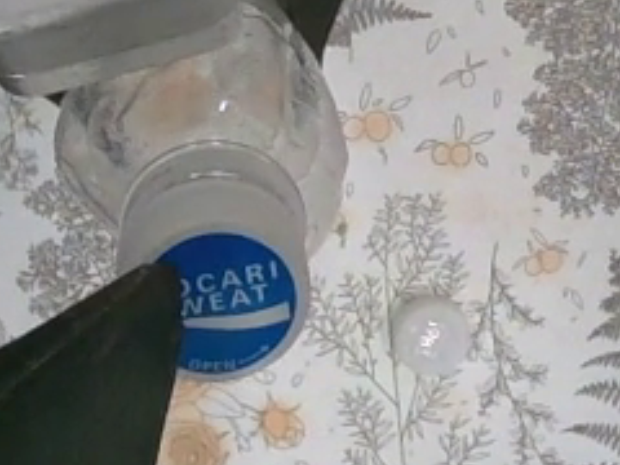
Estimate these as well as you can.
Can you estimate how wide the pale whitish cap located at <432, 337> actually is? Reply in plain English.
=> 34 mm wide.
